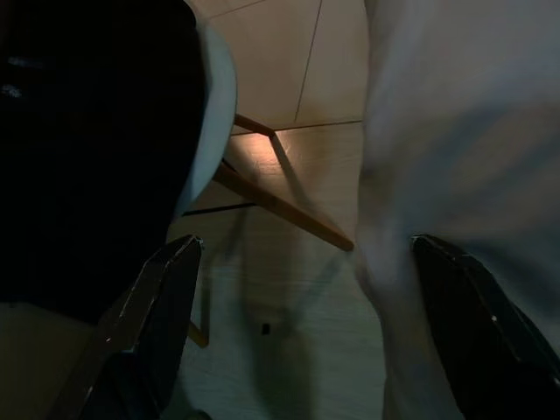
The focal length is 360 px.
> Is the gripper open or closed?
Open, with its fingers apart.
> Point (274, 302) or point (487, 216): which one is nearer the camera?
point (487, 216)
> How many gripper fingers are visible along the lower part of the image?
Two gripper fingers are visible.
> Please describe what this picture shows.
The picture shows a dimly lit view down to a pale floor, with a light-coloured chair with wooden legs and dark material over it on the left, a pale fabric-like surface on the right, and black gripper fingers at the lower edges.
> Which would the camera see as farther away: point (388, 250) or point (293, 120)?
point (293, 120)
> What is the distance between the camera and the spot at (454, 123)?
10.9 centimeters
